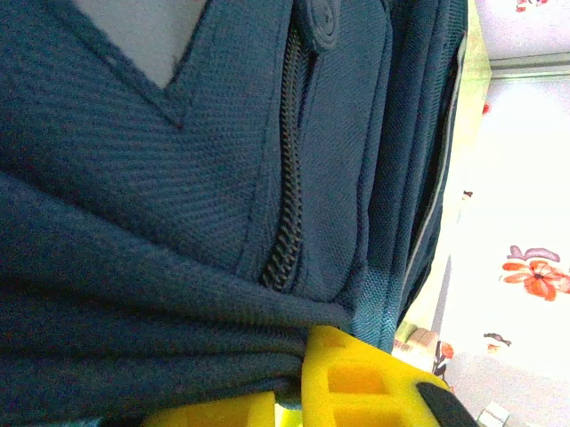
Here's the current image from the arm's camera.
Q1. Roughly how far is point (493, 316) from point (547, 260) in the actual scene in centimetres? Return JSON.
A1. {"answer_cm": 12.9}

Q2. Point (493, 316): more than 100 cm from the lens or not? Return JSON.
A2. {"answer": false}

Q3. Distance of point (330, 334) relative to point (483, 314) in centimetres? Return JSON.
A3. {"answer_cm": 65.9}

